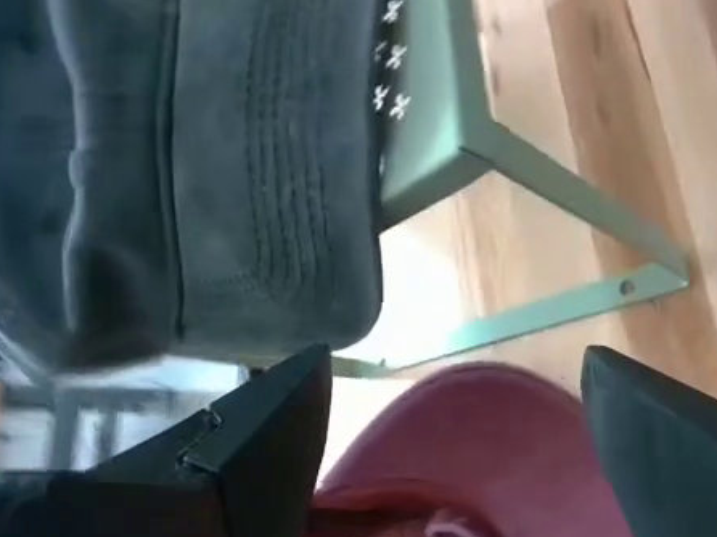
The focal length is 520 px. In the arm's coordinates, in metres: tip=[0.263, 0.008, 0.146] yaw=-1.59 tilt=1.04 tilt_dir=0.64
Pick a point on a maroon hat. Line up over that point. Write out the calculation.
Maroon hat: at (454, 467)
Where the gripper would land: (706, 435)
Gap right in the picture ≈ -0.111 m
Gap up in the picture ≈ -0.007 m
Picture right, in the arm's axes = (cos(yaw), sin(yaw)) = (cos(-1.59), sin(-1.59)) = (-0.019, -1.000)
Picture up, in the arm's axes = (-sin(yaw), cos(yaw)) = (1.000, -0.019)
Move = gap right × picture right + gap up × picture up = -0.111 × (-0.019, -1.000) + (-0.007) × (1.000, -0.019) = (-0.005, 0.111) m
New position = tip + move = (0.263, 0.008) + (-0.005, 0.111) = (0.258, 0.119) m
Distance to move = √((-0.005)² + 0.111²) = 0.111 m
Lined up before the move (within 0.02 m)? 0.111 ≥ 0.02, so no
